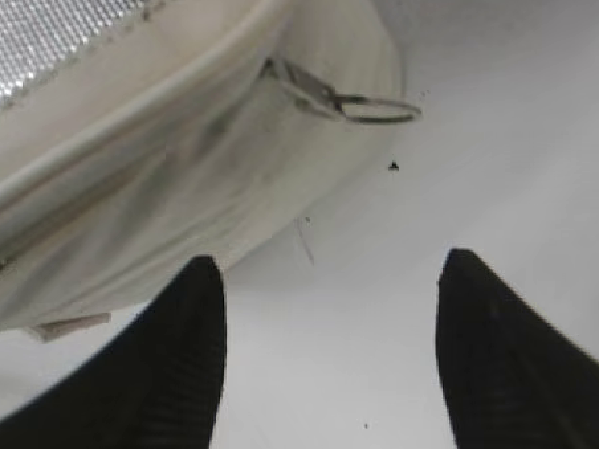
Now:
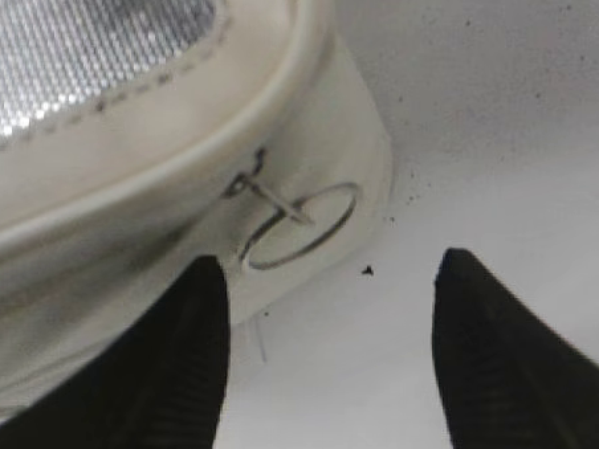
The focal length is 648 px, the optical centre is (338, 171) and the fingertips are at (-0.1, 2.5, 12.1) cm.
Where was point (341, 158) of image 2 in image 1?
[355, 58]
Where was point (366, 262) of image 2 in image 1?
[391, 159]
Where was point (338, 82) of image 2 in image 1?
out of view
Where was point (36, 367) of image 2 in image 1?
[129, 261]
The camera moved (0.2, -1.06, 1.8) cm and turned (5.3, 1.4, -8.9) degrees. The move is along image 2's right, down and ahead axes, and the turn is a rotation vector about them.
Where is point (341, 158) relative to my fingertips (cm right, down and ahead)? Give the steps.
Same point in image 1: (355, 58)
Lens distortion: small
Without the rotation = (355, 58) rotated by (-5.3, -1.4, 8.9) degrees = (352, 121)
Disparity in y = 121 - 158 = -37 px
Pixels from centre = 121 - 171 = -50 px
Depth = (focal length · move down - pixels from centre · move ahead) / disparity = (648 · (-1.06) - (-50) · 1.8) / (-37) = (-686.88 - (-90)) / (-37) = -596.88 / (-37) = 16.1 cm
Right of the camera = (x - centre x) · depth / focal length = (341 - 338) · 16.1 / 648 = 0.1 cm
Down from the camera = (y - centre y) · depth / focal length = (158 - 171) · 16.1 / 648 = -0.3 cm
From the fingertips = (right, down, depth) - fingertips = (0.1, -0.3, 16.1) - (-0.1, 2.5, 12.1) = (0.2, -2.8, 4.0) cm
Between the fingers? no
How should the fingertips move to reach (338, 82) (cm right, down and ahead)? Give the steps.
Same point in image 1: out of view, so can't triangulate
Depth by eye ≈ 12.9 cm
Right of the camera = (x - centre x) · depth / focal length = (338 - 338) · 12.9 / 648 = 0.0 cm
Down from the camera = (y - centre y) · depth / focal length = (82 - 171) · 12.9 / 648 = -1.8 cm
From the fingertips = (right, down, depth) - fingertips = (0.0, -1.8, 12.9) - (-0.1, 2.5, 12.1) = (0.1, -4.3, 0.8) cm
Between the fingers? no
